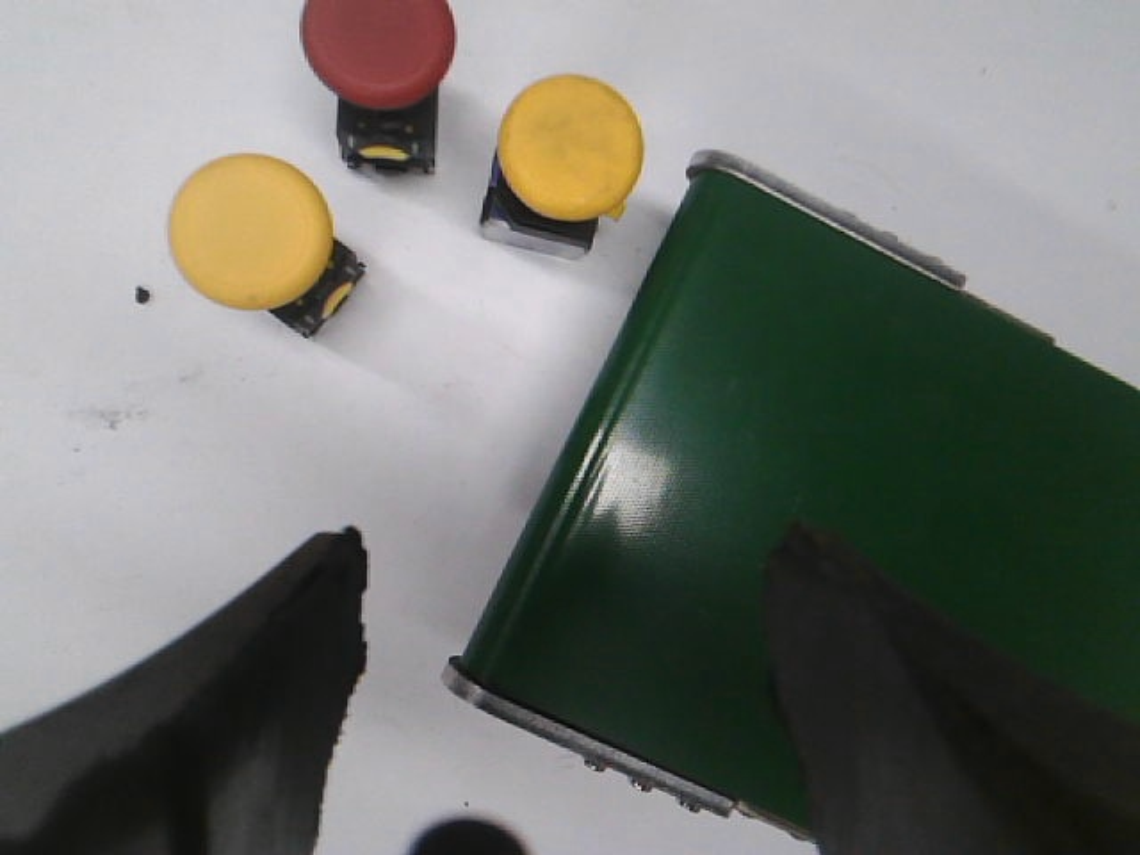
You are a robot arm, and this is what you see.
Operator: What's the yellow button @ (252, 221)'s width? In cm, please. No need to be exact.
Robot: 4 centimetres
